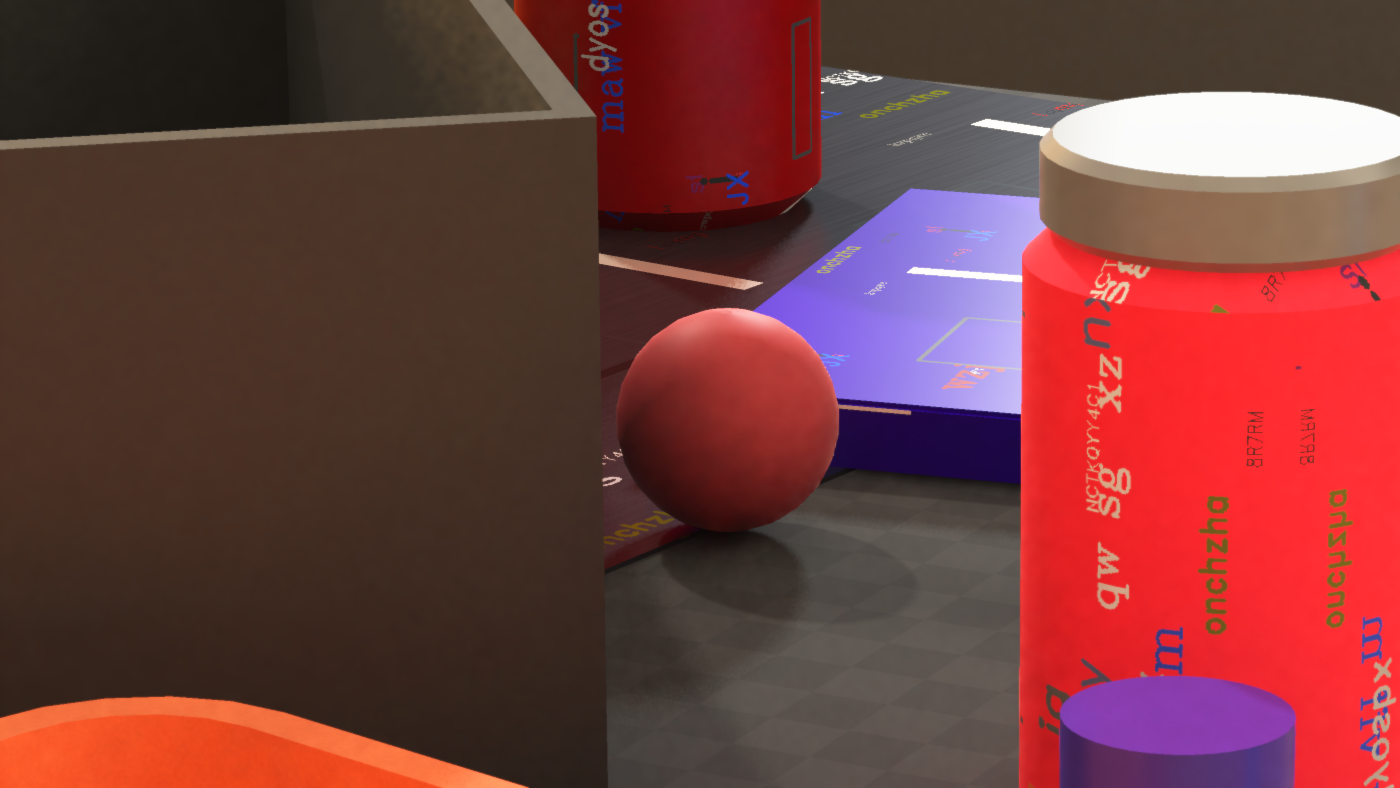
For the surface at (106, 684) versus the ball seen at (727, 420), closer to the camera is the surface at (106, 684).
Along the camera's viewing axis, the surface at (868, 74) is 140.4 cm out.
The distance between the camera and the surface at (1261, 658) comes out to 81.2 cm.
The distance of the ball seen at (727, 420) from the surface at (868, 74) is about 41.8 cm.
The distance between the lens and the surface at (93, 220) is 82.2 cm.
By my estimate, the surface at (596, 765) is 86.3 cm from the camera.
Relative to the camera, the surface at (1379, 572) sits at a depth of 81.6 cm.
